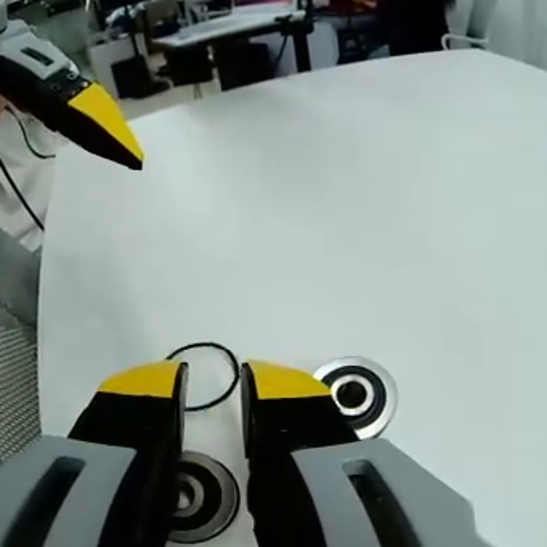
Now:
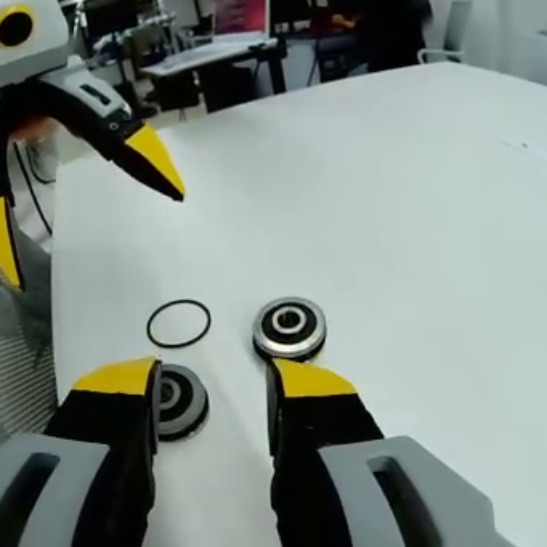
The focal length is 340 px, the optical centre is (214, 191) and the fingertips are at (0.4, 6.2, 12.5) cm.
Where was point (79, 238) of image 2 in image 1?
[69, 234]
